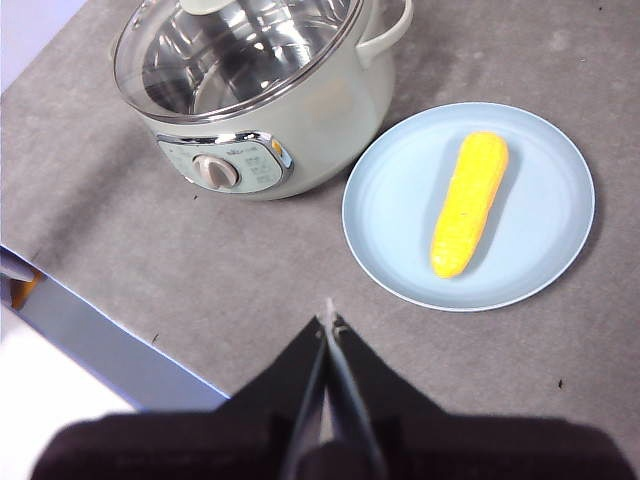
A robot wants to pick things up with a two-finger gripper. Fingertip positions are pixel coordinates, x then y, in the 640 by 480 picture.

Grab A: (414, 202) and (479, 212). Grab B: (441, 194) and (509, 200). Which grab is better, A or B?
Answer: B

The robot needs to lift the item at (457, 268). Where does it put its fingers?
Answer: [[435, 206], [502, 222]]

